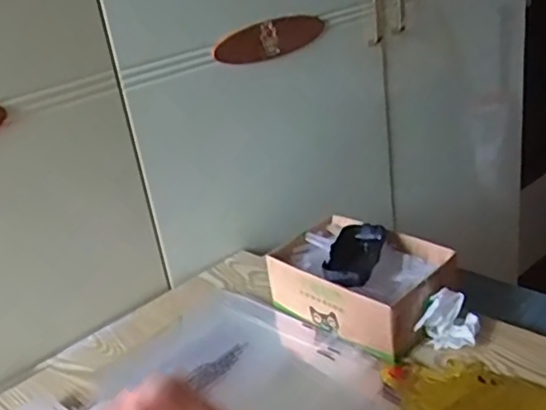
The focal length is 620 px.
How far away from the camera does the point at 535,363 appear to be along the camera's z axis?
0.603 metres

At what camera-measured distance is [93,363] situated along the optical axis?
2.298 ft

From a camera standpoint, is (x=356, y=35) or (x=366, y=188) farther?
(x=366, y=188)

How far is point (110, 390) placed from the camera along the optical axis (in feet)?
2.146

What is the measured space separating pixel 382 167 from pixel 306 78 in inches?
9.00

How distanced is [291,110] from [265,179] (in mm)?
165

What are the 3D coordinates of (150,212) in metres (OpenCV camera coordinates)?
(-0.154, 0.010, 0.796)

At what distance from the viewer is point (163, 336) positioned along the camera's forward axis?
2.411 feet

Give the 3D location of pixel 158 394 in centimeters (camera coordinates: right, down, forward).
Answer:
(-7.4, 12.3, 40.8)

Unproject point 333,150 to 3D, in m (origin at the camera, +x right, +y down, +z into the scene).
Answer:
(0.116, -0.104, 1.195)

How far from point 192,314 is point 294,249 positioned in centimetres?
14.8

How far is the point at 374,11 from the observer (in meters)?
0.959

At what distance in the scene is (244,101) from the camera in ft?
3.819

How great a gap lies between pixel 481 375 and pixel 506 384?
29 millimetres

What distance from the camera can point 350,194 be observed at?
1.243 meters

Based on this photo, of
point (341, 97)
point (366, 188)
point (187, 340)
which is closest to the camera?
point (187, 340)

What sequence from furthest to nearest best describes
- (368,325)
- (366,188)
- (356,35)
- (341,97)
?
(366,188) > (341,97) > (356,35) > (368,325)

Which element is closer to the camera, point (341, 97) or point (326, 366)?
point (326, 366)

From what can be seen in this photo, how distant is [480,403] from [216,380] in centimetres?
26.4

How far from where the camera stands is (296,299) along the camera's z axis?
705 mm

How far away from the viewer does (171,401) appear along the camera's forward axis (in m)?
0.407

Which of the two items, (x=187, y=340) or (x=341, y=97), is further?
(x=341, y=97)

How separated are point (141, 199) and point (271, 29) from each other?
0.935 ft
